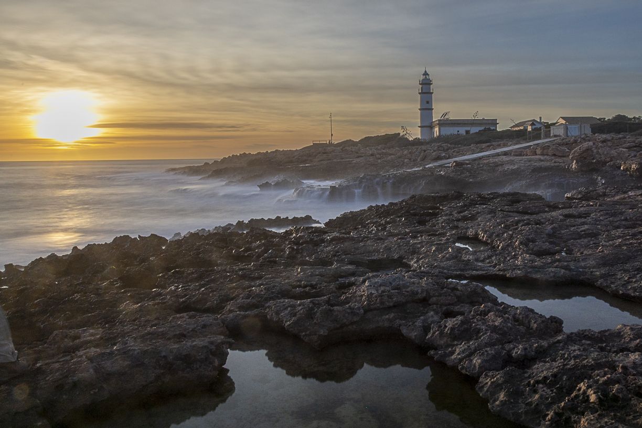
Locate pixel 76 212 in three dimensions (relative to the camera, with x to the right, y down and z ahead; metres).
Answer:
(-12.25, -0.09, 24.73)

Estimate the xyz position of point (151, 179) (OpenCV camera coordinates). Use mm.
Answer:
(-18008, -3713, 52594)

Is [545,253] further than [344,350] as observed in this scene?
Yes

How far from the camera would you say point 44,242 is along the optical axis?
15.5 metres

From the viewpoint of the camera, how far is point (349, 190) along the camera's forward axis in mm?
19328

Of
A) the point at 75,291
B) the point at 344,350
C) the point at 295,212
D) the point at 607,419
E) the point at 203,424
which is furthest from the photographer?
the point at 295,212

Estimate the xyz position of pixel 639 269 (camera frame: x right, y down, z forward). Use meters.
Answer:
(3.80, 0.67, 5.90)

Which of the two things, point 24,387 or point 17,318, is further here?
point 17,318

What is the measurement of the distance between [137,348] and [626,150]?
1704 cm

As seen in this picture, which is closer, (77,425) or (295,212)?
(77,425)

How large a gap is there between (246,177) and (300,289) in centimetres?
2865

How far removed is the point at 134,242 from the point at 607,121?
4212 cm

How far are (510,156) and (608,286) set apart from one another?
52.0 ft

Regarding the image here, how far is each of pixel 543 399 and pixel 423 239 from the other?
4.59 m

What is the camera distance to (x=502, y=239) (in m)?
7.52

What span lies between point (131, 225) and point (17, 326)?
14.3m

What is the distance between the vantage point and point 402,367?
427 cm

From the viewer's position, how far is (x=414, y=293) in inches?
197

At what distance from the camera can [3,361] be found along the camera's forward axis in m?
3.72

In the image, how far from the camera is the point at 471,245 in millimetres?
7914

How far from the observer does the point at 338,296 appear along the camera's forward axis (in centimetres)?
519

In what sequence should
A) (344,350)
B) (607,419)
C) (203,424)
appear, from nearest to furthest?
(607,419) < (203,424) < (344,350)

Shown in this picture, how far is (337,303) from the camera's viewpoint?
16.4ft
